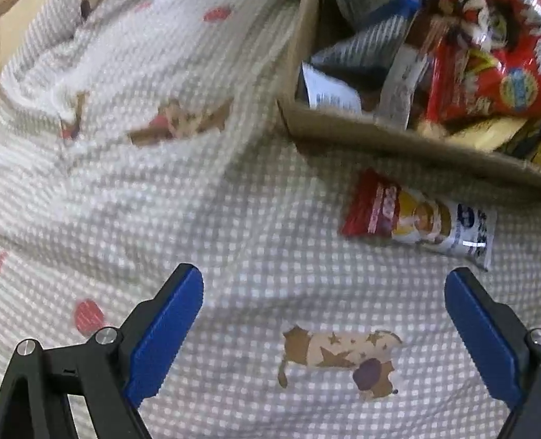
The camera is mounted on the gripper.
- I need to know which of pixel (368, 26) and pixel (195, 91) is farther from the camera. Reply in plain English.
- Pixel (195, 91) sits farther back.
- Is the distance from the camera to pixel (453, 99) greater than the distance to pixel (511, 196)?
- No.
- how far between pixel (368, 26) and pixel (406, 322)
Roughly is fine. Reply in plain English.
- Looks like 18 cm.
- How far is pixel (406, 322) from me, looking through this camera? Roughly is fine. Reply in plain English.
- That's 17 cm.
